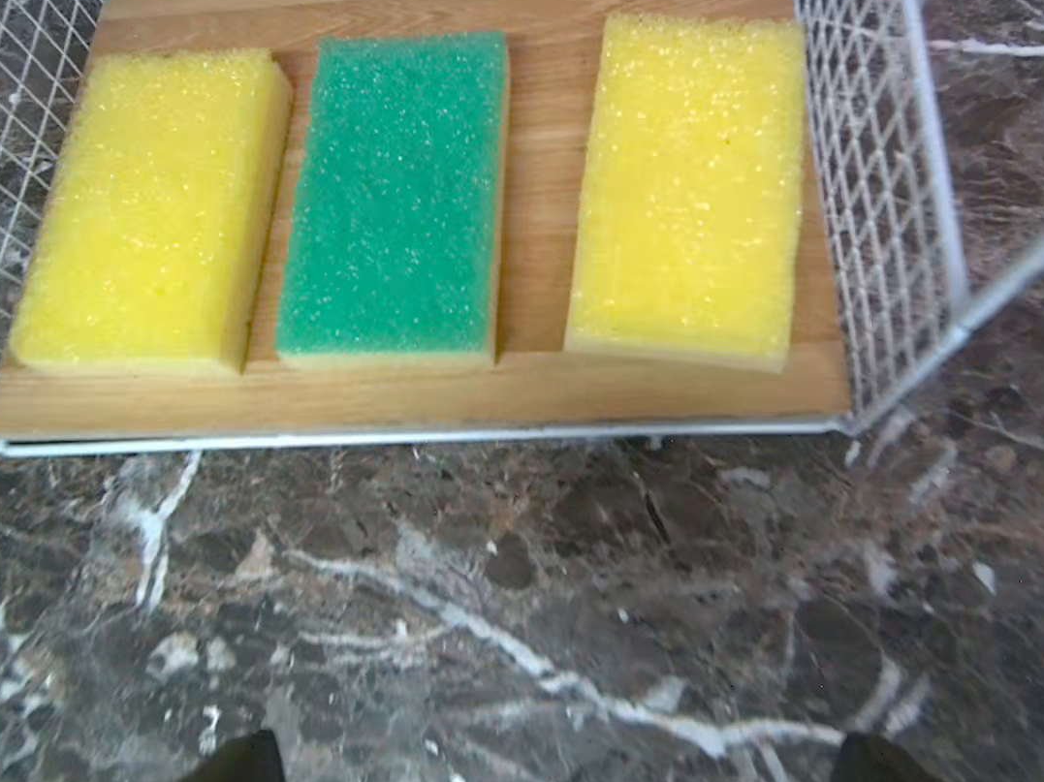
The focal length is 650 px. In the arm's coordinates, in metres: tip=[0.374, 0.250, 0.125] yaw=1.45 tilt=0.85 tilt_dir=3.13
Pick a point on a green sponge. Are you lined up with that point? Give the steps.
Green sponge: at (396, 198)
Where the gripper would land if lowered vertically: (589, 723)
Gap right in the picture: about -0.058 m
Gap up in the picture: about 0.151 m
Picture right, in the arm's axes = (cos(yaw), sin(yaw)) = (cos(1.45), sin(1.45)) = (0.121, 0.993)
Picture up, in the arm's axes = (-sin(yaw), cos(yaw)) = (-0.993, 0.121)
Move = gap right * picture right + gap up * picture up = -0.058 * (0.121, 0.993) + 0.151 * (-0.993, 0.121) = (-0.157, -0.039) m
Target = tip + move = (0.374, 0.250) + (-0.157, -0.039) = (0.217, 0.211) m
Distance to move = sqrt((-0.157)^2 + (-0.039)^2) = 0.162 m
Lined up (within 0.02 m)? 0.162 >= 0.02, so no
